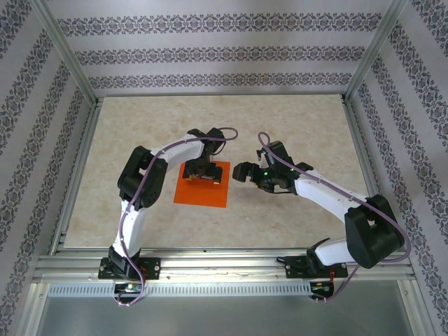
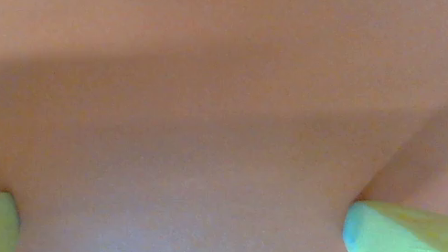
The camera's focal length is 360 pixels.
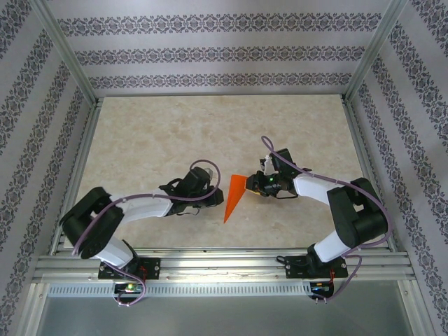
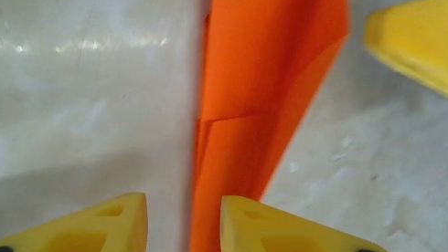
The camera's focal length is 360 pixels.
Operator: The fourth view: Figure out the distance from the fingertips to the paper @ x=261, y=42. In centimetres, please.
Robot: 8.2 centimetres
